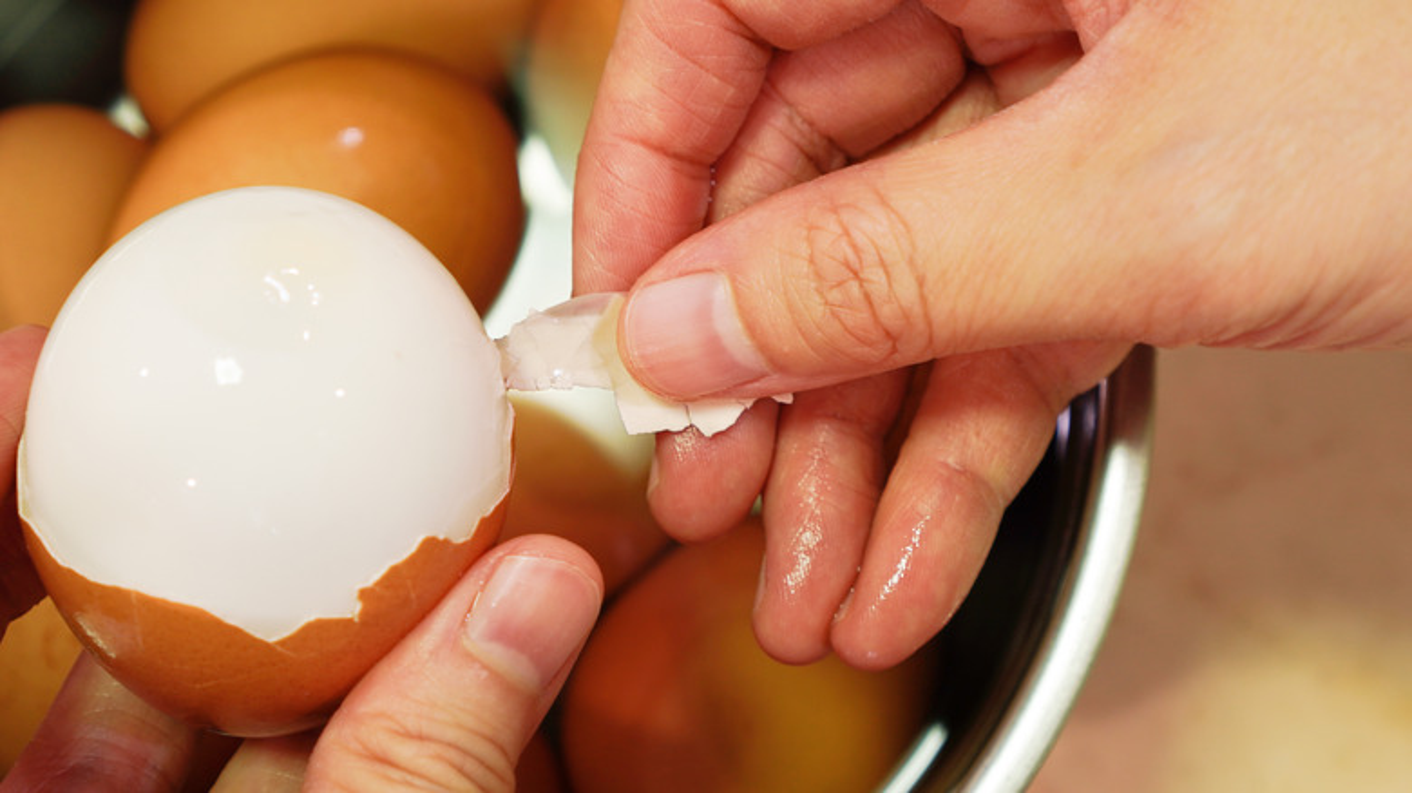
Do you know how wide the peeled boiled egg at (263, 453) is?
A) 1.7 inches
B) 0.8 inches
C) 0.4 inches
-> A
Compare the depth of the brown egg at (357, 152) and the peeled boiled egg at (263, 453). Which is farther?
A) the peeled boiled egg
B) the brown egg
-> B
